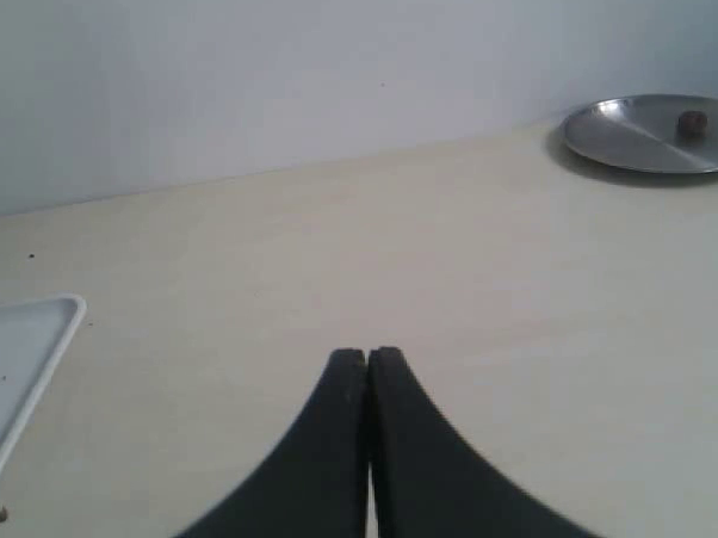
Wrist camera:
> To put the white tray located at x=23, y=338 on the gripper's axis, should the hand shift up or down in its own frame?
down
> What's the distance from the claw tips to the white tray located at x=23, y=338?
42 centimetres
